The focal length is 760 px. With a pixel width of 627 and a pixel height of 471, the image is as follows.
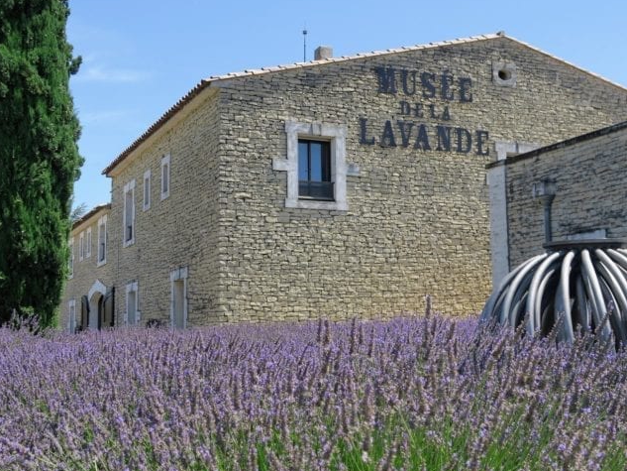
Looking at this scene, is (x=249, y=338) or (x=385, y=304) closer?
(x=249, y=338)

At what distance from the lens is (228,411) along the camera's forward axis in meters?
2.47

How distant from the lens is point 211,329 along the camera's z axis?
9646 millimetres

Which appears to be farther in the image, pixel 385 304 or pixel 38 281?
pixel 385 304

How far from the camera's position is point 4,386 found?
387 cm

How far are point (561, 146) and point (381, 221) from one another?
3.69 meters

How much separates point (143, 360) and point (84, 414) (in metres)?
1.05

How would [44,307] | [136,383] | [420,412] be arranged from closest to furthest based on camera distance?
[420,412]
[136,383]
[44,307]

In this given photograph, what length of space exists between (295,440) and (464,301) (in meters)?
12.5

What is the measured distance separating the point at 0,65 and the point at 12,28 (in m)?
0.68

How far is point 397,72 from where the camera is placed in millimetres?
14739

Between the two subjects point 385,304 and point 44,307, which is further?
point 385,304

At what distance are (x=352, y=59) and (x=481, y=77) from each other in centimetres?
294

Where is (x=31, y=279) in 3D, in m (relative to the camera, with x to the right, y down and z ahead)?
(-3.72, 0.57, 10.03)

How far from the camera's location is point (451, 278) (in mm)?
14614

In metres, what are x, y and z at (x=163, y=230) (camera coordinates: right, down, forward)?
(-3.23, -0.11, 16.44)

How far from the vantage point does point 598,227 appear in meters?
11.0

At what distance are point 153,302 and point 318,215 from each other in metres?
5.16

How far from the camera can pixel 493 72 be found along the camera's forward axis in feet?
51.2

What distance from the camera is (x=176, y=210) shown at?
15496 mm

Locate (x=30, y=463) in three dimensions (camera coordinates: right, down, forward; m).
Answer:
(-0.87, 0.70, 2.34)

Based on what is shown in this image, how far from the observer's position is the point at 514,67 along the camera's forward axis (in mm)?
15827

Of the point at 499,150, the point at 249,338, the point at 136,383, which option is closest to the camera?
the point at 136,383
